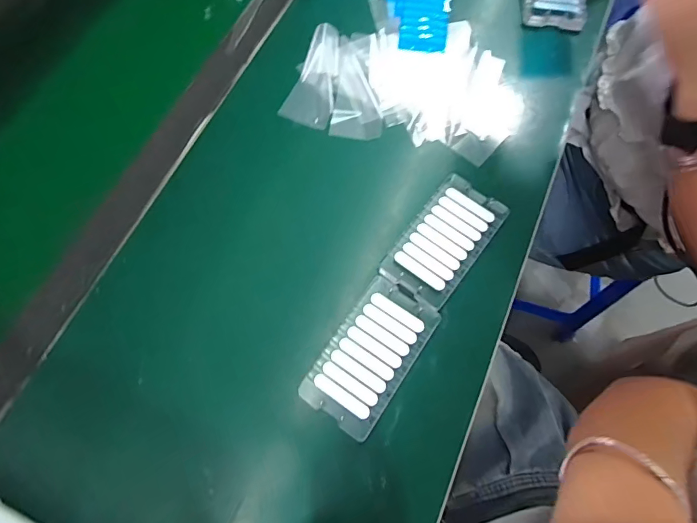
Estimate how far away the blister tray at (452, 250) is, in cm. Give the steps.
Edge pixels: (479, 192), (408, 289)
True span ≈ 11.1 cm
Span in the image = √((479 - 408)² + (289 - 192)²) = 120 px
Focal length ≈ 420 px
Distance = focal length × true span / span in the image = 420 × 11.1 / 120 = 38.9 cm
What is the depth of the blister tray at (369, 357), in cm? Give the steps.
Edge pixels: (423, 300), (339, 427)
True span ≈ 12.9 cm
Span in the image = √((423 - 339)² + (427 - 300)²) = 152 px
Distance = focal length × true span / span in the image = 420 × 12.9 / 152 = 35.6 cm
